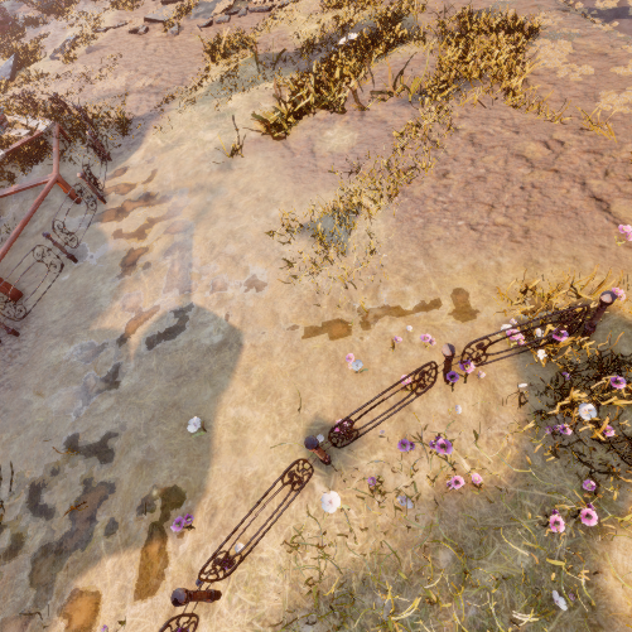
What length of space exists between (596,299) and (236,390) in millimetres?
5536

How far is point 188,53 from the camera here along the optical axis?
1485 centimetres

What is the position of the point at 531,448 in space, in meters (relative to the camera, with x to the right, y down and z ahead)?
(2.65, 1.61, 5.02)

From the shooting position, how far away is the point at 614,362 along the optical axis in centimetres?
523

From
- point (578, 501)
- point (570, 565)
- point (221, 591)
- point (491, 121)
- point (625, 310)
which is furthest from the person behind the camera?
point (491, 121)

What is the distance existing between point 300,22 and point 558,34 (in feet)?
27.0

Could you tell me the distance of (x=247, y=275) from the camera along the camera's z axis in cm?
775

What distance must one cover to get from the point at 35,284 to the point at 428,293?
8.75 metres

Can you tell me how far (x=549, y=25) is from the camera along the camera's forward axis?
975 centimetres

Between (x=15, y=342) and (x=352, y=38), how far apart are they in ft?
37.6

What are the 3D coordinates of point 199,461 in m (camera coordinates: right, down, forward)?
(-1.69, 2.10, 6.01)

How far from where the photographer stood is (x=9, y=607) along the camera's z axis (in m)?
5.58

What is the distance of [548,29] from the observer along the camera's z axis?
9668mm

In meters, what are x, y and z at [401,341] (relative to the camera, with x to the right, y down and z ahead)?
(1.26, 0.36, 5.92)

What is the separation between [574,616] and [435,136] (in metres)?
8.13

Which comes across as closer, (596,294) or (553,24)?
(596,294)

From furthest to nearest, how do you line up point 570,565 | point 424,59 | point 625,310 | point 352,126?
1. point 424,59
2. point 352,126
3. point 625,310
4. point 570,565

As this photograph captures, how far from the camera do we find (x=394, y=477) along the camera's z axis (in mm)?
5250

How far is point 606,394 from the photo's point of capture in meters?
5.00

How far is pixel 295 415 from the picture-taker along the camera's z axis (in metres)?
6.01

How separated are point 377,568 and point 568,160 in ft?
24.2

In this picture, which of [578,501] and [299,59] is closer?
[578,501]

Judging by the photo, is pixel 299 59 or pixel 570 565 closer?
pixel 570 565
